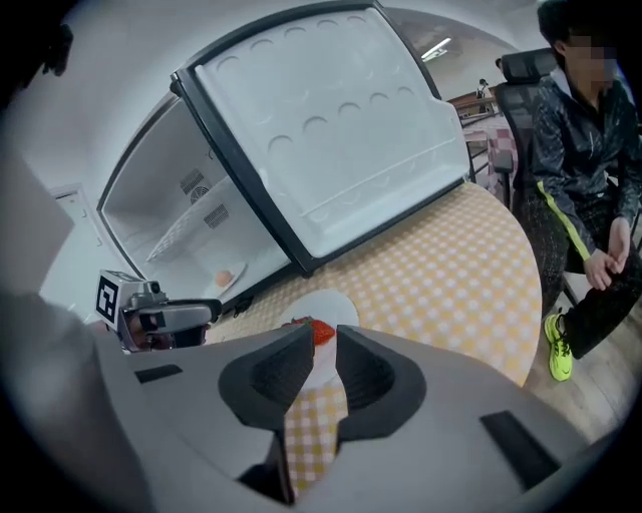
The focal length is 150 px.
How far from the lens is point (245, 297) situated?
0.342m

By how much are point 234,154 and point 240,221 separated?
324mm

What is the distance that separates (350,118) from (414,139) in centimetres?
11.2

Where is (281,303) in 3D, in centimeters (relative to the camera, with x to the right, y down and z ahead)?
(-8.7, 10.7, 30.7)

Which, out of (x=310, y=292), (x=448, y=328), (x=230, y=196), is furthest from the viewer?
(x=230, y=196)

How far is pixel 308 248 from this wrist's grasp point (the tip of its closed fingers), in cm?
12.3

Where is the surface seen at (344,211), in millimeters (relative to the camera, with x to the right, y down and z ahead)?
(36, -65, 235)

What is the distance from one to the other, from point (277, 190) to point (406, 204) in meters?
0.193

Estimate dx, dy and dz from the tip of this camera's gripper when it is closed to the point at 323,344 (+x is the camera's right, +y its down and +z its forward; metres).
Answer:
(0.009, 0.067, 0.075)

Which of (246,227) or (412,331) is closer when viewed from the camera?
(412,331)

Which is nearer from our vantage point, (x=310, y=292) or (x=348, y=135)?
(x=348, y=135)

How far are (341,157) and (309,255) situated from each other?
168 millimetres

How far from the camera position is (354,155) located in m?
0.200

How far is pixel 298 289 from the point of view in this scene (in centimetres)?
31.4

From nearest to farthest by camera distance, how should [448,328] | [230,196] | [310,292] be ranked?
[448,328]
[310,292]
[230,196]

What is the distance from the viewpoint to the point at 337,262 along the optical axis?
316mm

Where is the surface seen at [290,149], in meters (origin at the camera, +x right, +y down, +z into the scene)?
(-0.044, -0.144, 0.186)

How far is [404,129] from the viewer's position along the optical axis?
186mm

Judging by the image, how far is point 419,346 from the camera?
0.064 m

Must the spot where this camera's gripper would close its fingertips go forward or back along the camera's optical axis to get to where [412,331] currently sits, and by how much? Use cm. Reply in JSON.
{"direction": "forward", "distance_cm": 3.1}

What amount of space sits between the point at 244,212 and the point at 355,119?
0.417m

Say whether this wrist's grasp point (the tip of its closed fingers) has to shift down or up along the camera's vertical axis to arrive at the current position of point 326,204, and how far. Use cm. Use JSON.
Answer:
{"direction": "up", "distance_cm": 12.6}

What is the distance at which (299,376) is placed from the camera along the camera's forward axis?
8.5 centimetres

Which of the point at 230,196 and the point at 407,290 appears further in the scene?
the point at 230,196

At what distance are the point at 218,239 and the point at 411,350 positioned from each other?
0.589 metres

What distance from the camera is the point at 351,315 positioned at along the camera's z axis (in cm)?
19.7

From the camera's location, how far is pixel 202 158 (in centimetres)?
35.8
